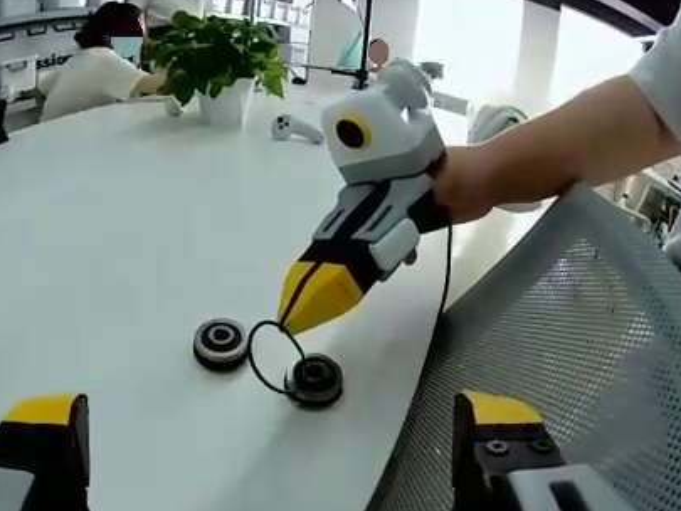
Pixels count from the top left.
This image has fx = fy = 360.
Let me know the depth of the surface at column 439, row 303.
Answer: The surface at column 439, row 303 sits about 37.1 cm away.
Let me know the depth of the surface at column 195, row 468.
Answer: The surface at column 195, row 468 sits about 18.3 cm away.
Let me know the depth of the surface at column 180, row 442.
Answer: The surface at column 180, row 442 sits about 19.4 cm away.
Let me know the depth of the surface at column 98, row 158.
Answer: The surface at column 98, row 158 sits about 56.9 cm away.
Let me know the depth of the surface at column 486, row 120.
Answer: The surface at column 486, row 120 sits about 85.6 cm away.
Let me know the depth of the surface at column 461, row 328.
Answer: The surface at column 461, row 328 sits about 33.0 cm away.
